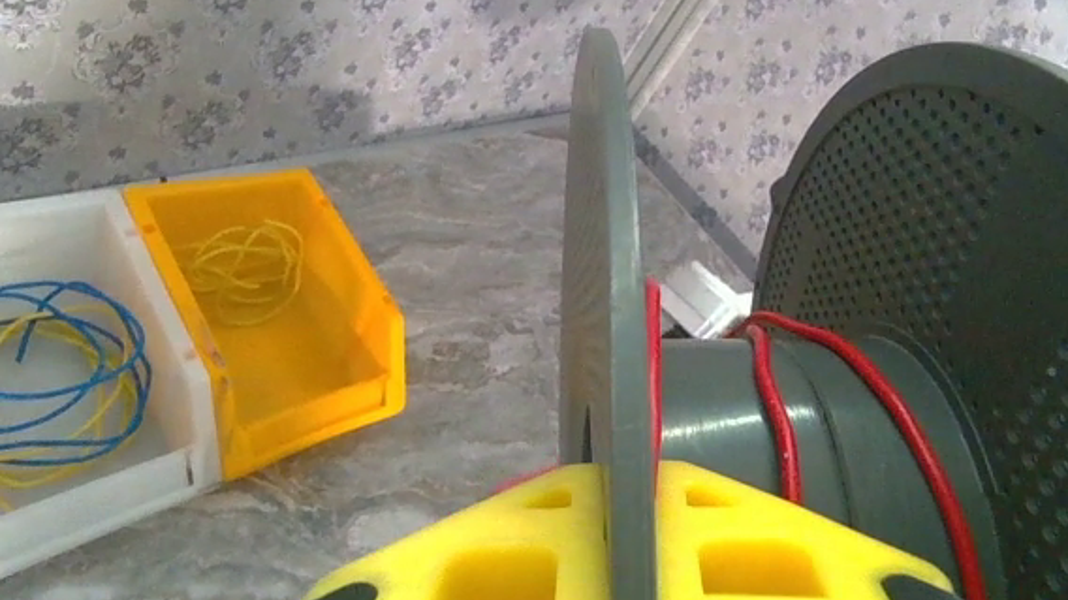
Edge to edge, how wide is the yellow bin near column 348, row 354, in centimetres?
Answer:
About 11.9 cm
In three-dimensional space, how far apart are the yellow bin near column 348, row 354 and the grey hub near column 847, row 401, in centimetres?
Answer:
About 46.0 cm
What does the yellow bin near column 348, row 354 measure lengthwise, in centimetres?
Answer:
About 18.4 cm
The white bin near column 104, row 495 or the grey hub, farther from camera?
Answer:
The white bin
